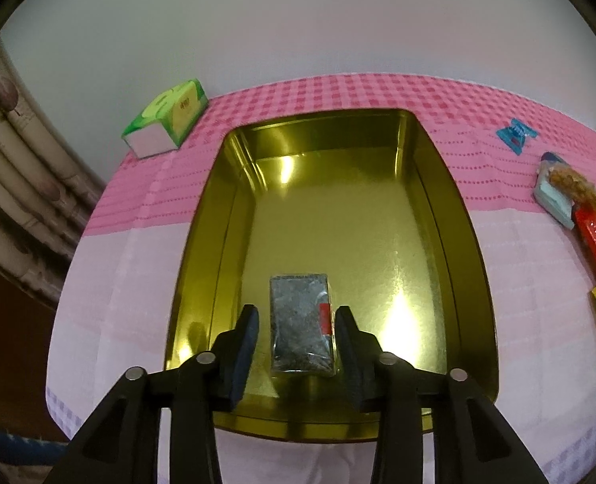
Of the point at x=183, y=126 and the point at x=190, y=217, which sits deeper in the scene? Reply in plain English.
The point at x=183, y=126 is deeper.
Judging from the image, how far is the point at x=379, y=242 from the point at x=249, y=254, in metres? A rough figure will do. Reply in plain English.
Around 0.10 m.
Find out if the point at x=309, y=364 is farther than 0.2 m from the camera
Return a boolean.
false
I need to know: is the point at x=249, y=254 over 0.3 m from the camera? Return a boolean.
false
